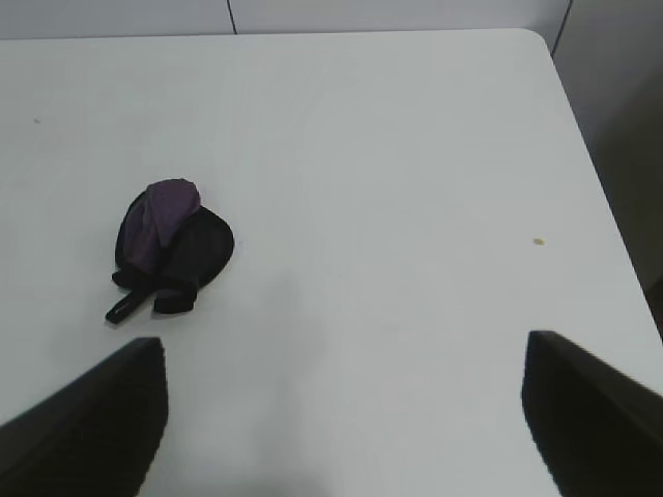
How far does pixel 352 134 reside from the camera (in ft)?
1.688

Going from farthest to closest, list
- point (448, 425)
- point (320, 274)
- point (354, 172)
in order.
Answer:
point (354, 172)
point (320, 274)
point (448, 425)

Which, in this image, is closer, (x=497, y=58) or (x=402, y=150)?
(x=402, y=150)

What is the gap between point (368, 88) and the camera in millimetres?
564

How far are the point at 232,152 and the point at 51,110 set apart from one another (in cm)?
20.8

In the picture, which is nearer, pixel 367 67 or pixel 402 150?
pixel 402 150

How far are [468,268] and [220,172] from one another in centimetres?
23.6

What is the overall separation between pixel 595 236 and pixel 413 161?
0.536ft

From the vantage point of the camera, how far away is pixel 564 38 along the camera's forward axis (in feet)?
2.133

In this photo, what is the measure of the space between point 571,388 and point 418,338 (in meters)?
0.272

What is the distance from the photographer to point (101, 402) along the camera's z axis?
0.303ft

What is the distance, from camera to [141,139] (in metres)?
0.517

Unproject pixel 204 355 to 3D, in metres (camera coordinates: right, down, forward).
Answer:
(-0.090, 0.082, 0.366)

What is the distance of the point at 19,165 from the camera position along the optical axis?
1.628 ft

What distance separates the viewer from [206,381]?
13.90 inches

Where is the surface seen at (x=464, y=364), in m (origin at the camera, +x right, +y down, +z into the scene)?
(0.086, 0.086, 0.355)

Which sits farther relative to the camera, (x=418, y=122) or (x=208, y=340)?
(x=418, y=122)

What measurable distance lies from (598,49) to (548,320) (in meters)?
0.439

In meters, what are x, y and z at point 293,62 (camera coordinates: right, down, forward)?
(-0.047, -0.196, 0.600)

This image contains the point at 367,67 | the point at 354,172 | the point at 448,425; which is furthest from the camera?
the point at 367,67

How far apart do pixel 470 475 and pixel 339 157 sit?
0.950 ft

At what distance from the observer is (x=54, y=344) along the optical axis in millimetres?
376

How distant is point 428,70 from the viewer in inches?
22.93
